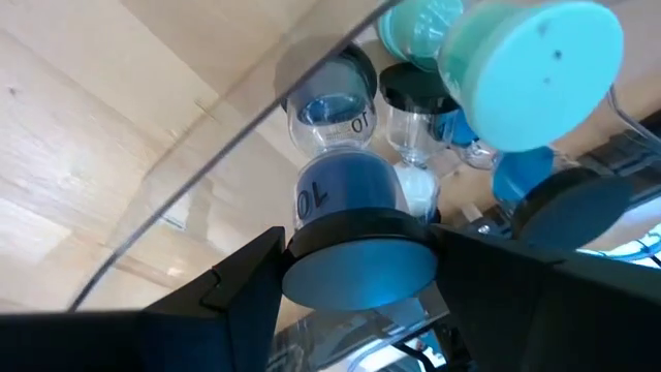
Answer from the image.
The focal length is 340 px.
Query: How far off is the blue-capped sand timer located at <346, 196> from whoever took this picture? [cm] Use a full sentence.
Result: In camera coordinates, the blue-capped sand timer located at <346, 196> has a depth of 9.2 cm.
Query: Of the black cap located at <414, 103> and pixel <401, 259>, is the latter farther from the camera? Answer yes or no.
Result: no
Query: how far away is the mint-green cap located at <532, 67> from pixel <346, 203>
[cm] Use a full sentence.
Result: As the crow flies, pixel <346, 203> to the mint-green cap located at <532, 67> is 6.2 cm.
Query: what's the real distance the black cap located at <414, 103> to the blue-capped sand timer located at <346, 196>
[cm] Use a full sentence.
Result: distance from the black cap located at <414, 103> to the blue-capped sand timer located at <346, 196> is roughly 7.4 cm
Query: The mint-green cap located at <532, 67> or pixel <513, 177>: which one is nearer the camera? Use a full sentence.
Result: Comparing the mint-green cap located at <532, 67> and pixel <513, 177>, the smaller distance from the camera belongs to the mint-green cap located at <532, 67>.
